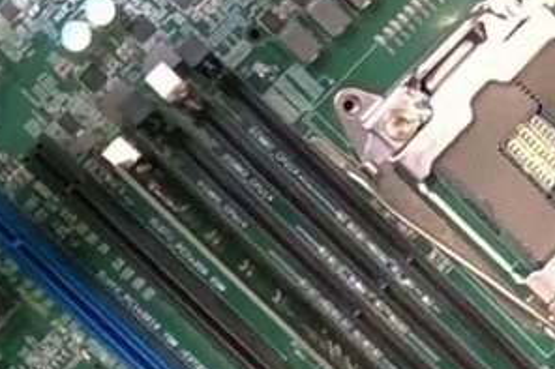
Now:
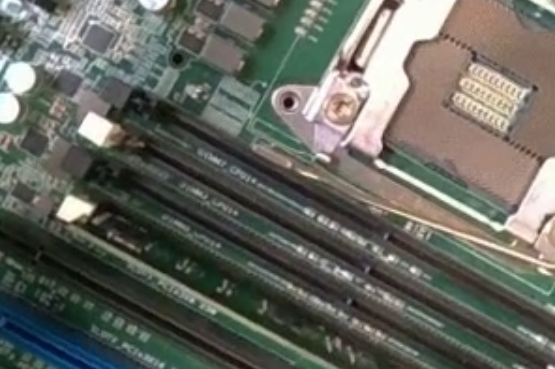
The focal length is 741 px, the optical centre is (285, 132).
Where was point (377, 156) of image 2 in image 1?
[422, 180]
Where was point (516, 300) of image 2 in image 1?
[517, 354]
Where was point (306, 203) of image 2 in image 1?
[341, 207]
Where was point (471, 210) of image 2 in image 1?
[497, 256]
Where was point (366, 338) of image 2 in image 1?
[363, 352]
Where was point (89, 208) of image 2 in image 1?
[135, 155]
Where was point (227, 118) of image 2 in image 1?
[287, 105]
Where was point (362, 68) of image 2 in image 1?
[431, 92]
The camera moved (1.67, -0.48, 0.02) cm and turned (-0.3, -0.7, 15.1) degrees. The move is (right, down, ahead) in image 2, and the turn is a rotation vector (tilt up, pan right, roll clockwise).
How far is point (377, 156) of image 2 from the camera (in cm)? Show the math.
Match in image 1: (422, 180)
Lens distortion: small
Without the rotation = (422, 180) rotated by (0.3, 0.7, -15.1) degrees = (439, 138)
Disparity in x = 439 - 377 = 62 px
Pixels from centre = 439 - 285 = 154 px
Depth = (focal length * move right - pixels from centre * move ahead) / disparity = (741 * 1.67 - 154 * 0.02) / 62 = (1237.47 - 3.08) / 62 = 1234.39 / 62 = 19.9 cm
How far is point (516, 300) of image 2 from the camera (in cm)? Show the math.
Match in image 1: (517, 354)
Lens distortion: small
Without the rotation = (517, 354) rotated by (0.3, 0.7, -15.1) degrees = (576, 281)
Disparity in x = 576 - 516 = 60 px
Pixels from centre = 576 - 285 = 291 px
Depth = (focal length * move right - pixels from centre * move ahead) / disparity = (741 * 1.67 - 291 * 0.02) / 60 = (1237.47 - 5.82) / 60 = 1231.65 / 60 = 20.5 cm
